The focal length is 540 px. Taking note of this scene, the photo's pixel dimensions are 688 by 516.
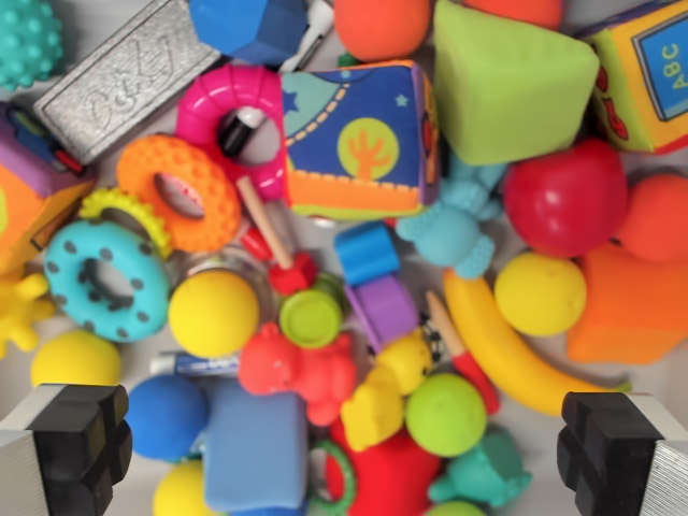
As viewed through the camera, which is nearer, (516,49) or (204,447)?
(516,49)

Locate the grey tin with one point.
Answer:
(124, 77)

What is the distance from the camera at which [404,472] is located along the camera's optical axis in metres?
0.430

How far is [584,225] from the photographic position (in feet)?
1.144

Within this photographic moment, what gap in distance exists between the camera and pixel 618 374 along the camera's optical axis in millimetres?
453

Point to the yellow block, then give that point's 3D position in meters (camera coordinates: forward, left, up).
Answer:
[645, 75], at (0.316, -0.169, 0.106)

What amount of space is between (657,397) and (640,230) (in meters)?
0.167

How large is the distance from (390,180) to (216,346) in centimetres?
17.9

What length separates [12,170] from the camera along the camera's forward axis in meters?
0.335

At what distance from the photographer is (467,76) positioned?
0.304 m

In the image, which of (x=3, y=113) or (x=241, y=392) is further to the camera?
(x=241, y=392)

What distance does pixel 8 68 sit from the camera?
352mm

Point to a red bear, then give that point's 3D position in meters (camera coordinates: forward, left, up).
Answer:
(296,371), at (0.405, 0.042, -0.083)

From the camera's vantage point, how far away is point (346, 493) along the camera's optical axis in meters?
0.448

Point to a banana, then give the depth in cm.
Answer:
[505, 349], 41.0 cm

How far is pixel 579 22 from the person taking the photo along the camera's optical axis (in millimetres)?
373

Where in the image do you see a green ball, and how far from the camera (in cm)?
[445, 414], 40.6 cm

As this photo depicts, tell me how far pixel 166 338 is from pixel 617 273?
351 millimetres

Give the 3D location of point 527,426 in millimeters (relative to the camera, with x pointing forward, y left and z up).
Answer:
(468, -149, -142)

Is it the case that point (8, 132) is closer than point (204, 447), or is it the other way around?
point (8, 132)

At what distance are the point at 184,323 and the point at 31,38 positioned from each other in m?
0.206

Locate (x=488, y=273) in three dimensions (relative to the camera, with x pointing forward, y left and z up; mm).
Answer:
(424, -106, -11)
